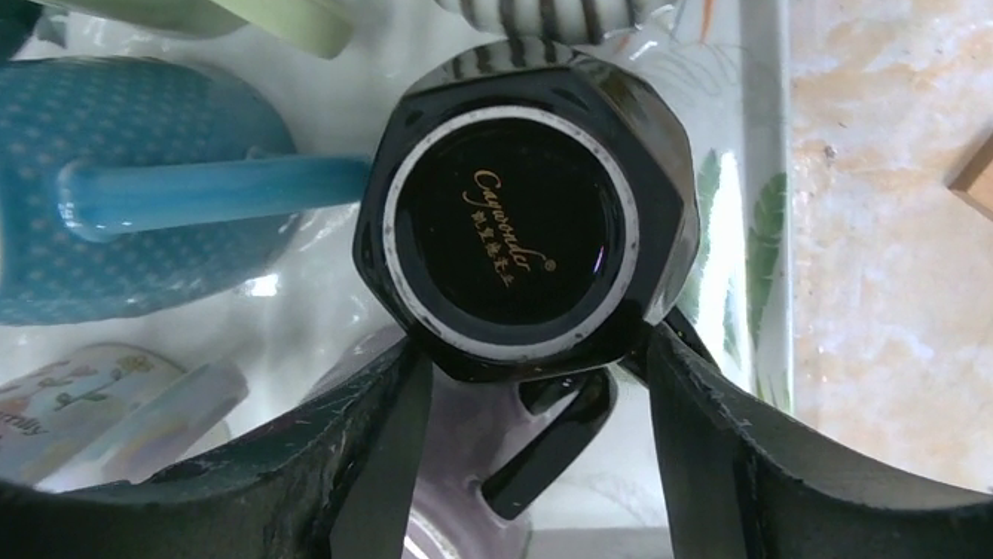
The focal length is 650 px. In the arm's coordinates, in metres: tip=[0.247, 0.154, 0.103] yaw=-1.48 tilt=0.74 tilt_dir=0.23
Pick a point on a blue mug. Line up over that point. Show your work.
Blue mug: pixel (121, 183)
Going straight down, the gripper lands at: (539, 347)
Gap right in the picture ≈ -0.098 m
Gap up in the picture ≈ 0.036 m
Picture right, in the arm's axes = (cos(yaw), sin(yaw)) = (cos(-1.48), sin(-1.48)) = (0.091, -0.996)
Picture up, in the arm's axes = (-sin(yaw), cos(yaw)) = (0.996, 0.091)
Move = gap right × picture right + gap up × picture up = -0.098 × (0.091, -0.996) + 0.036 × (0.996, 0.091) = (0.027, 0.101) m
Goal = tip + move = (0.247, 0.154) + (0.027, 0.101) = (0.274, 0.255) m
Distance to move = √(0.027² + 0.101²) = 0.105 m
Lined up before moving (within 0.02 m)? 0.105 ≥ 0.02, so no
